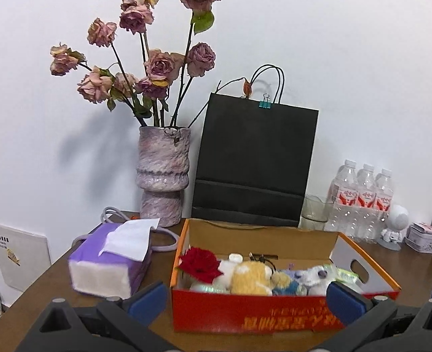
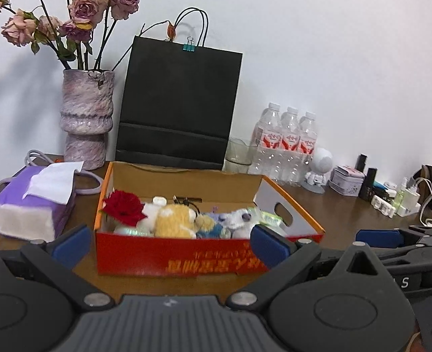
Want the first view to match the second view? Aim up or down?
Down.

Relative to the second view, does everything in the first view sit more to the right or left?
Right.

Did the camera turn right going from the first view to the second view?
Yes.

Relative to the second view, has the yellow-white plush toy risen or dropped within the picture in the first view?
Dropped.

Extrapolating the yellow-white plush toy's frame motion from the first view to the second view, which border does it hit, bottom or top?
Top.

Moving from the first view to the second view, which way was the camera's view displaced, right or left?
Right.

